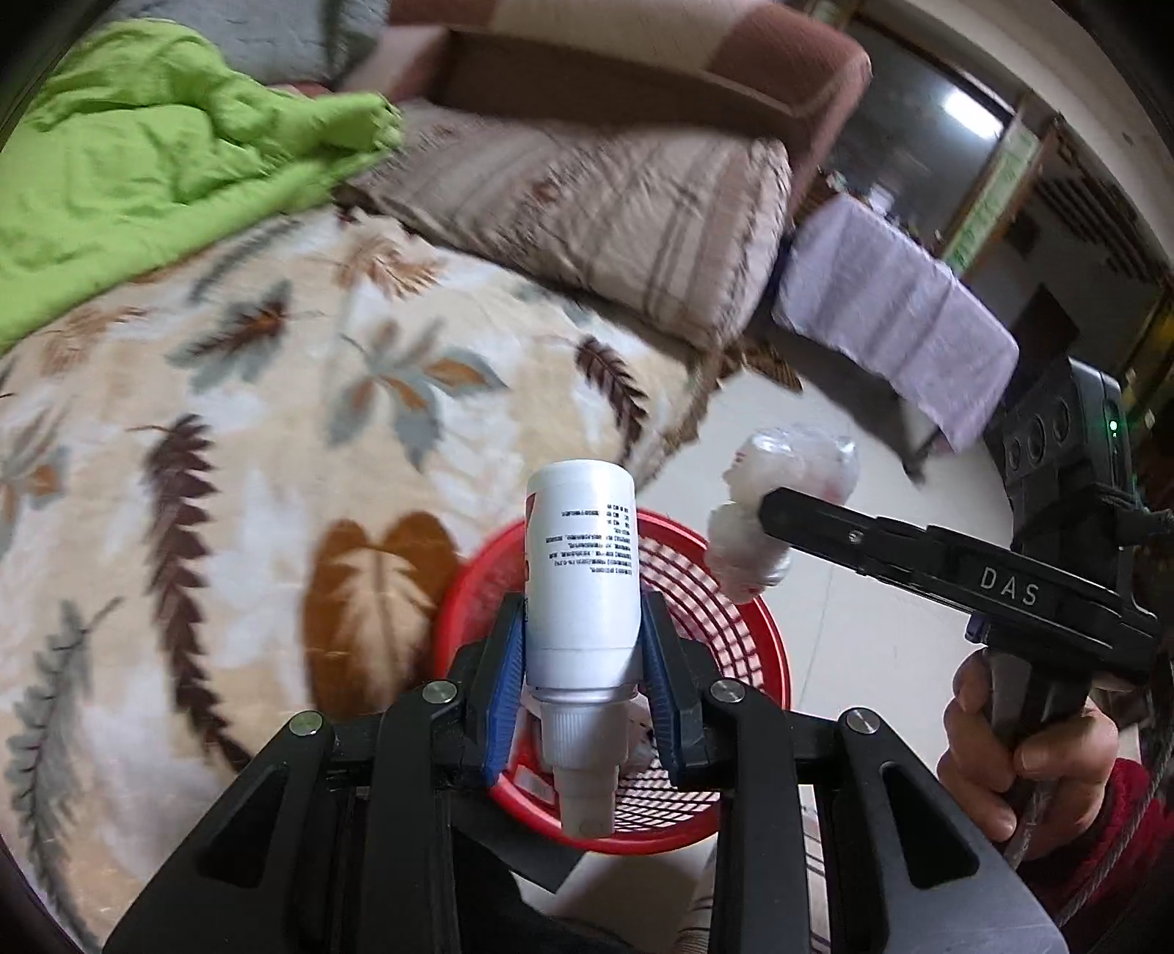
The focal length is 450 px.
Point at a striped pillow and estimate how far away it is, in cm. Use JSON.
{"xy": [666, 223], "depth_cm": 42.8}
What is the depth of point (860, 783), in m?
0.048
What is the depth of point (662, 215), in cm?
43.1
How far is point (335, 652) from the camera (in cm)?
18.8
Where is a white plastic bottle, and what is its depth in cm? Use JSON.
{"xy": [580, 505], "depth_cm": 11.2}
